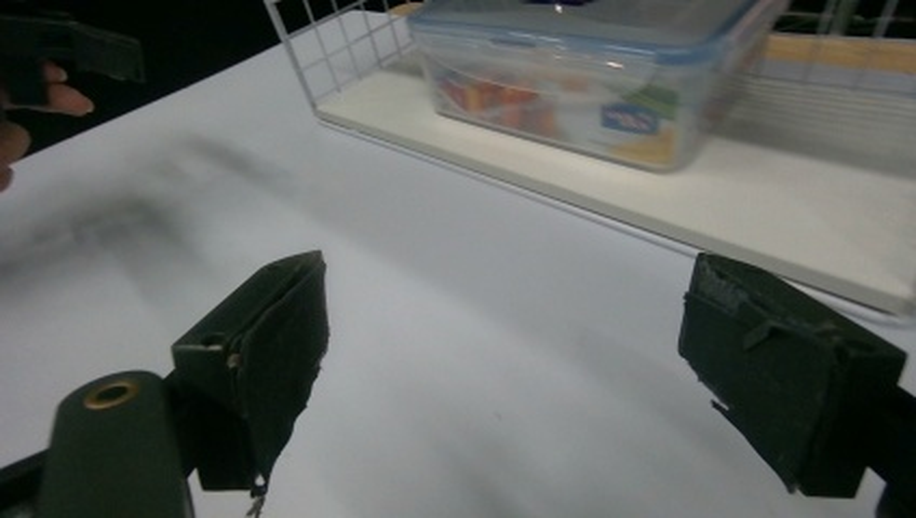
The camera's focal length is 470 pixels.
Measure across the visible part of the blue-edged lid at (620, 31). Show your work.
Real size ≈ 15.8 cm
Edge pixels: (433, 31), (729, 31)
Apparent size = 729 − 433 = 296 px
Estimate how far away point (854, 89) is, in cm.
27.7
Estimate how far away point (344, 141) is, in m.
0.37
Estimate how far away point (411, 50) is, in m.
0.45
